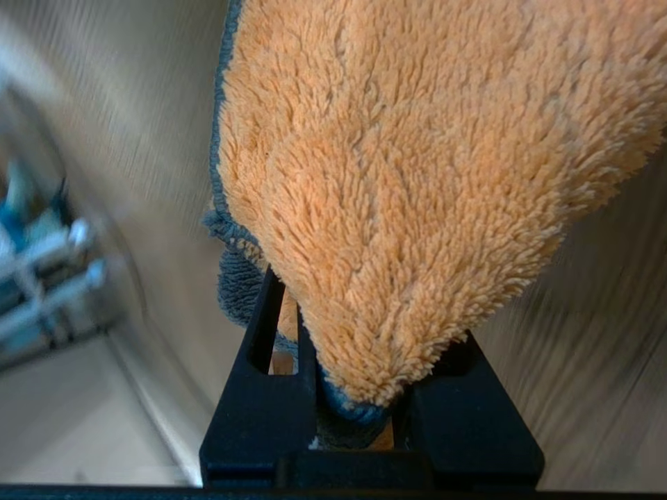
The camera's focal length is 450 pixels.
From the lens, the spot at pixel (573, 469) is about 0.260 m away.
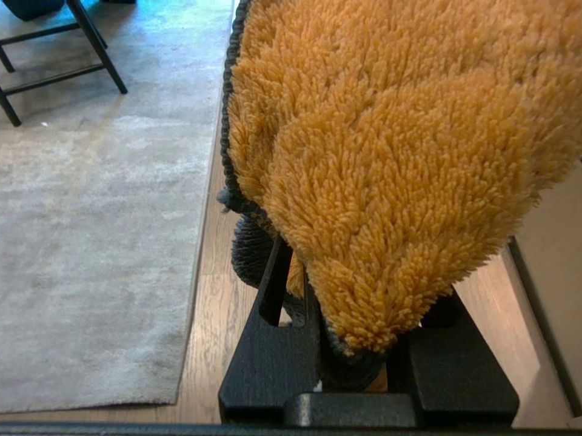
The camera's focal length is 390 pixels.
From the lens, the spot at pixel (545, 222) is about 0.853 m away.
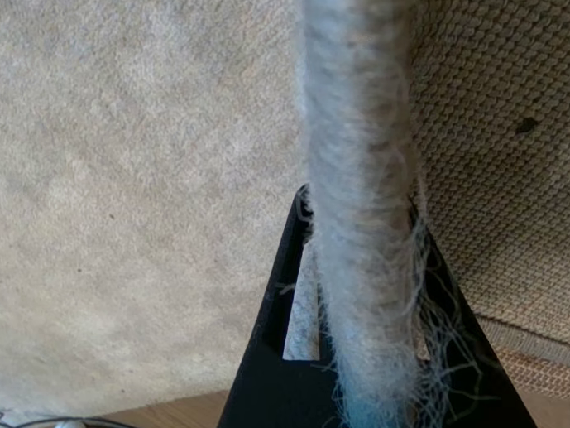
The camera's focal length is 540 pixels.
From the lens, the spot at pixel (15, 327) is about 0.677 m away.
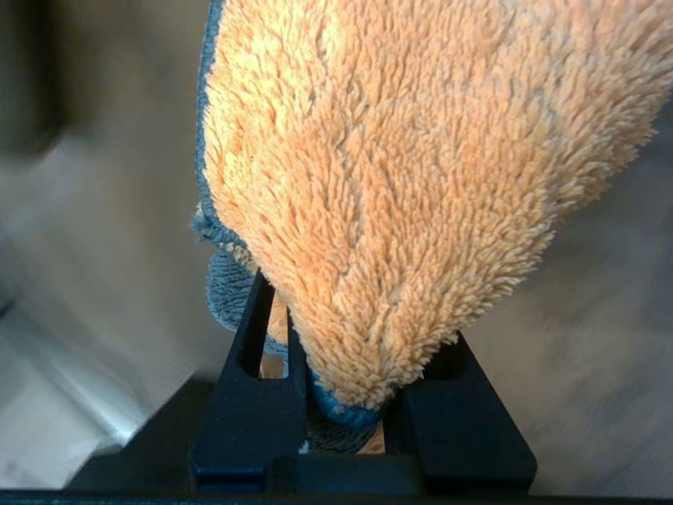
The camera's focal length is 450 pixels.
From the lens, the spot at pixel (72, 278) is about 0.745 m away.
